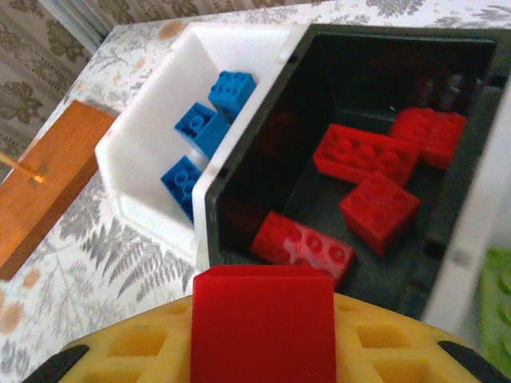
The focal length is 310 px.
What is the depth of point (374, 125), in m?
0.244
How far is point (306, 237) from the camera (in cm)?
20.2
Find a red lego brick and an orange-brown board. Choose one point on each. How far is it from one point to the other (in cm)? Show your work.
Red lego brick: pixel (263, 325), depth ≈ 6.7 cm
Orange-brown board: pixel (33, 205), depth ≈ 34.8 cm
Offset in the image plane ≈ 25.5 cm
Depth offset = 34.8 - 6.7 = 28.1 cm
Straight-line distance = √(offset in the image plane² + depth offset²) = √(25.5² + 28.1²) = 37.9 cm
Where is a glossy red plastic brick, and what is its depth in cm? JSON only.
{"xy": [378, 209], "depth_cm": 17.6}
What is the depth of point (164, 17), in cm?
48.7
